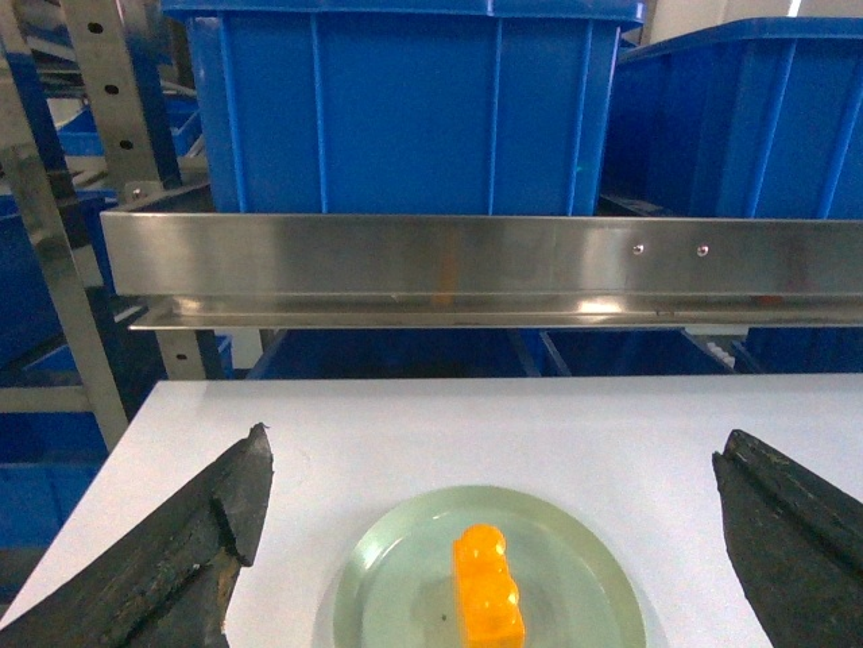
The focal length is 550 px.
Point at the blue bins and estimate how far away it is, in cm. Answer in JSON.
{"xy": [403, 108], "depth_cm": 41.1}
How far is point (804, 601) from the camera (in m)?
0.082
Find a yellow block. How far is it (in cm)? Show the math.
Position in the image: (486, 586)
Opposite edges: (455, 593), (515, 583)
Size in the image = sqrt((515 - 455)^2 + (593 - 583)^2) = 61 px
Actual size: about 3.4 cm
Depth = focal length * actual size / size in the image = 550 * 3.4 / 61 = 30.7 cm
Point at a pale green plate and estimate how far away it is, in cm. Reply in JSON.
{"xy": [390, 581], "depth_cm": 34.9}
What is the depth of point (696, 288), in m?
0.482
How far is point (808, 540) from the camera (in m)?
0.081
